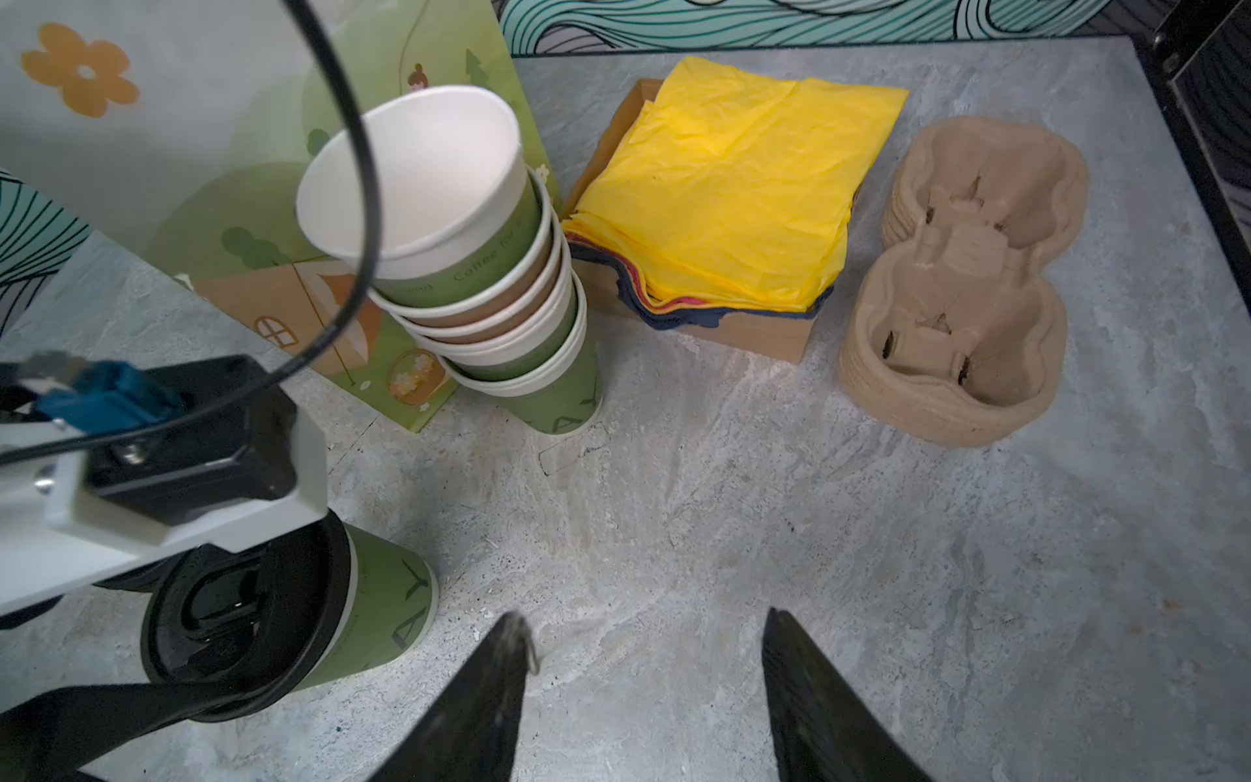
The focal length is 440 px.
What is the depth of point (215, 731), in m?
0.282
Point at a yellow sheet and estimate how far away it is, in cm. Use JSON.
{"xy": [730, 195], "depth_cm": 35.6}
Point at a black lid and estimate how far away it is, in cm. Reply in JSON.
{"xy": [303, 604], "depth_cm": 19.6}
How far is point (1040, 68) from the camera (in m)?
0.442
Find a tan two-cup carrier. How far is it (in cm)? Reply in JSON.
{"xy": [962, 283], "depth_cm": 27.4}
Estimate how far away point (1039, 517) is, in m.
0.277
